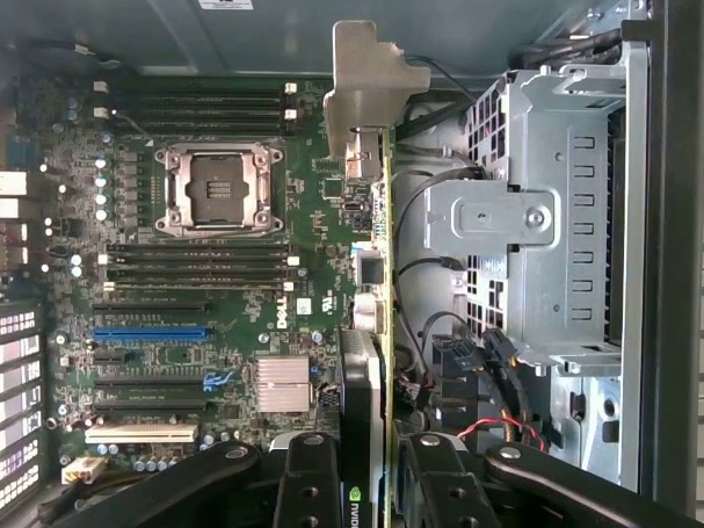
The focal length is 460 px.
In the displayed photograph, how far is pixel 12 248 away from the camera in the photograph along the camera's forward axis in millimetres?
345

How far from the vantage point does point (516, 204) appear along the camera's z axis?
0.990 ft

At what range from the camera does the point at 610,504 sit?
82mm

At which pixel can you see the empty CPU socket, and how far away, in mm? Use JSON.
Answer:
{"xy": [219, 188], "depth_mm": 367}

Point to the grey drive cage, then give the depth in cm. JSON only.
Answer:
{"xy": [542, 229], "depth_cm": 30.3}

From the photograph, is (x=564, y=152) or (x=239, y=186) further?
(x=239, y=186)

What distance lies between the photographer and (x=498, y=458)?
3.86 inches

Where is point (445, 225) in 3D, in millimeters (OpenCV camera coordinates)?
(61, -25, 299)

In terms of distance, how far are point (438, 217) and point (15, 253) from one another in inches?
12.69

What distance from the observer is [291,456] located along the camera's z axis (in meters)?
0.097

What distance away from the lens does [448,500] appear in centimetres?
8.0

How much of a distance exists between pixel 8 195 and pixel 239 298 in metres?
0.186

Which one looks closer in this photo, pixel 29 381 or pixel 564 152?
pixel 564 152

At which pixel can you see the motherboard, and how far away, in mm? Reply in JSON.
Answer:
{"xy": [207, 276], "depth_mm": 367}

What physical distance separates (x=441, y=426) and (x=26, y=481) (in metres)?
0.316

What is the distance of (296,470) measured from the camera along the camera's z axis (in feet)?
0.297

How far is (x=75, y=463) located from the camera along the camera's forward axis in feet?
1.171

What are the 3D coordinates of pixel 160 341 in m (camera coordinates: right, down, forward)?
(-0.157, 0.064, 0.369)

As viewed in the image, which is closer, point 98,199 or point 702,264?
point 702,264

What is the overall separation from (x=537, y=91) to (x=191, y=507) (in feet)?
0.880
